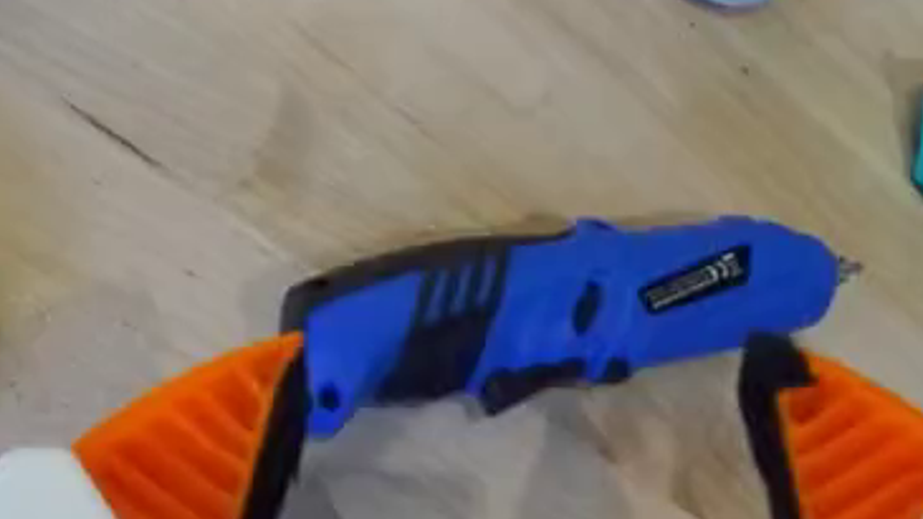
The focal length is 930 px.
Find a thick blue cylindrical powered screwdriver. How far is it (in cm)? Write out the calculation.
Location: (499, 315)
Opposite edges: (553, 235), (575, 383)
Span in pixels = √((575 - 553)² + (383 - 235)²) = 150 px
Real span ≈ 4.6 cm
Depth = focal length × real span / span in pixels = 930 × 4.6 / 150 = 28.5 cm
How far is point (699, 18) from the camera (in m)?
0.38
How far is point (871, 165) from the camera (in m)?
0.41
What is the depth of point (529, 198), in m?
0.33
